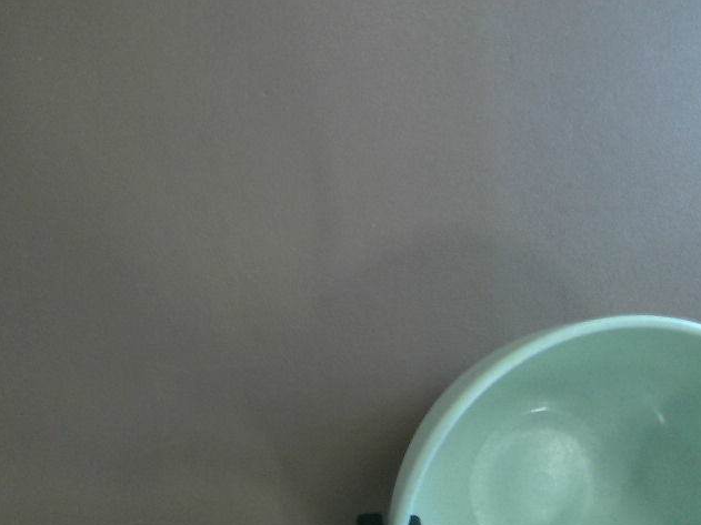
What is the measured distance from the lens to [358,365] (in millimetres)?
177

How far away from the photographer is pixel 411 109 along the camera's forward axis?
17.9 centimetres

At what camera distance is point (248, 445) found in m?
0.170

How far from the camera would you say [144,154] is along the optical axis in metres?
0.162

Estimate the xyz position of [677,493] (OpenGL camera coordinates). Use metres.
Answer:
(0.114, -0.080, -0.177)

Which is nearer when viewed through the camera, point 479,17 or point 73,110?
point 73,110

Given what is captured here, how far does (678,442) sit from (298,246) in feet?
0.479

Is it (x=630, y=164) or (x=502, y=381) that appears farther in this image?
(x=630, y=164)

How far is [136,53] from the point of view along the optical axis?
16.1cm

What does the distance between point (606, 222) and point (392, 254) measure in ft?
0.276

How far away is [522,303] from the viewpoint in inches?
7.42

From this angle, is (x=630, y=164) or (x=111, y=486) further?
(x=630, y=164)

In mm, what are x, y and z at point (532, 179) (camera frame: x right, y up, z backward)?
(66, 30, -188)

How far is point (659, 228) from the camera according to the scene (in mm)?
199

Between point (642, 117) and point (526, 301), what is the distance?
0.085 m

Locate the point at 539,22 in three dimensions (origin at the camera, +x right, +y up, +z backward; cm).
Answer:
(6.8, 8.7, -18.7)

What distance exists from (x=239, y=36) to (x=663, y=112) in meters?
0.160

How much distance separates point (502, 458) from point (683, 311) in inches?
3.74

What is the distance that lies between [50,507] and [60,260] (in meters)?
0.077

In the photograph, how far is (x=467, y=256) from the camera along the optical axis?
184 mm

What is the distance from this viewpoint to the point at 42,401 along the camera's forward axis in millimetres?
158
